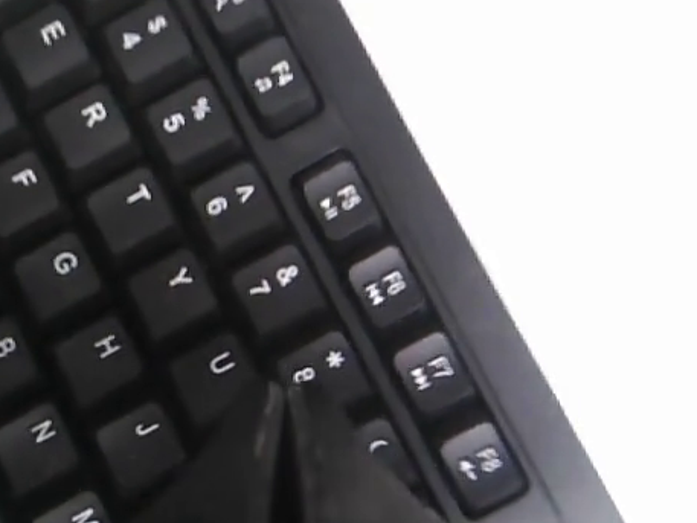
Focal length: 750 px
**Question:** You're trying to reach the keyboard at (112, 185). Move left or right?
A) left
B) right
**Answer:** A) left

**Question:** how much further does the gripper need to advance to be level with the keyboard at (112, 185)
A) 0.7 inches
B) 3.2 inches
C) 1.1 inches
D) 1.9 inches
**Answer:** D) 1.9 inches

